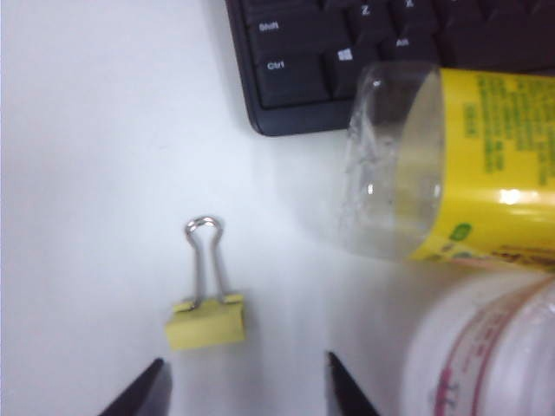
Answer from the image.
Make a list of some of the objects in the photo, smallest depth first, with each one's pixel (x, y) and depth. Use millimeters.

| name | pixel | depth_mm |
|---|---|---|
| white plastic bottle | [487, 348] | 104 |
| clear plastic bottle | [454, 165] | 104 |
| yellow binder clip | [199, 322] | 133 |
| black keyboard | [301, 62] | 159 |

